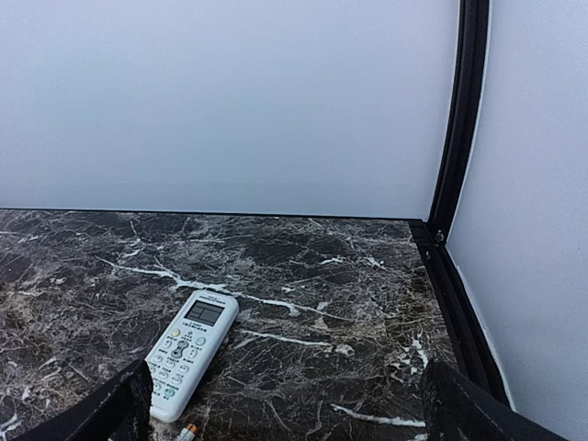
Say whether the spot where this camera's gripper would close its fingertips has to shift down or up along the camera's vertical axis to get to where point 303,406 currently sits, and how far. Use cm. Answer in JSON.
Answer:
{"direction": "down", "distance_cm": 9.0}

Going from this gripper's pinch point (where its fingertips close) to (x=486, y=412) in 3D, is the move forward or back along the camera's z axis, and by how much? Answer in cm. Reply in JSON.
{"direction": "back", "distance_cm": 3.7}

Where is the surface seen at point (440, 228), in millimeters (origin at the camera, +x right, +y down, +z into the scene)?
(241, 11, 449)

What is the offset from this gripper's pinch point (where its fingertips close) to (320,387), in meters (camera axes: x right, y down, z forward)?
(0.027, 0.081, 0.133)

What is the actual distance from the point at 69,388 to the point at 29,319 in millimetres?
123

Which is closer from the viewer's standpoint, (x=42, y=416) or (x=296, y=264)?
(x=42, y=416)

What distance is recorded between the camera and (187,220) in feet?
1.46

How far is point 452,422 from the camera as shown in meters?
0.07

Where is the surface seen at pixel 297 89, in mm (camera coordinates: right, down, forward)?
(15, -173, 389)

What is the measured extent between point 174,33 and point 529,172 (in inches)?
18.15

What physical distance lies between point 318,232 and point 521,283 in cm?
25.8

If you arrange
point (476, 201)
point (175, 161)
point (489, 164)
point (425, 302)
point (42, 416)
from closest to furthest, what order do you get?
point (42, 416)
point (425, 302)
point (489, 164)
point (476, 201)
point (175, 161)

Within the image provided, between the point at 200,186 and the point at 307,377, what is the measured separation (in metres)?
0.34

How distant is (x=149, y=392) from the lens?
9.1cm

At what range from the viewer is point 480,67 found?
1.049ft

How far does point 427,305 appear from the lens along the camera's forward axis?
0.29m

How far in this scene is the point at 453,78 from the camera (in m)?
0.36

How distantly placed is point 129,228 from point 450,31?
529 mm

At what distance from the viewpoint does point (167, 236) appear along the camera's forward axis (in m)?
0.41

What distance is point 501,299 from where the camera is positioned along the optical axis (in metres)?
0.29

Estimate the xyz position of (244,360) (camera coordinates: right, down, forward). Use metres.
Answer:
(-0.035, 0.119, 0.250)

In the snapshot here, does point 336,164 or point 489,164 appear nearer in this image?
point 489,164

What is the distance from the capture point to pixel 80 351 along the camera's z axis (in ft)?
0.80

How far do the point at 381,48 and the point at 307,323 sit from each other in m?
0.34

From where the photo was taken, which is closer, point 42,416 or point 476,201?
point 42,416

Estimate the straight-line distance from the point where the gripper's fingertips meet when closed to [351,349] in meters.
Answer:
0.18

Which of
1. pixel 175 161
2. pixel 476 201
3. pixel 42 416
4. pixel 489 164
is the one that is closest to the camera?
pixel 42 416
